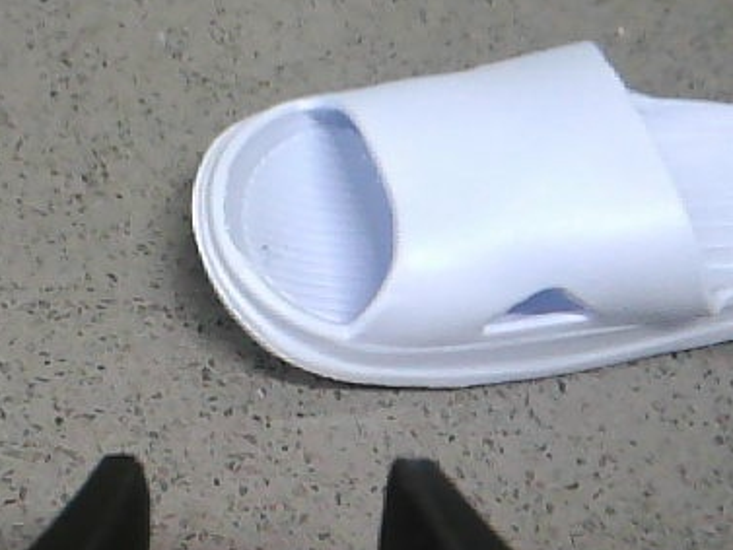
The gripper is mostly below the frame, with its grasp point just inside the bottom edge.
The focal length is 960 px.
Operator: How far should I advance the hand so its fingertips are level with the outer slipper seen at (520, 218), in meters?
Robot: Moving straight along its axis, the tool tip reaches the level of the outer slipper seen at (520, 218) after 0.136 m.
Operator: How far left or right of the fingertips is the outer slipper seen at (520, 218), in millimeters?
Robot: The lateral offset of the outer slipper seen at (520, 218) from the gripper fingertips is 66 mm right.
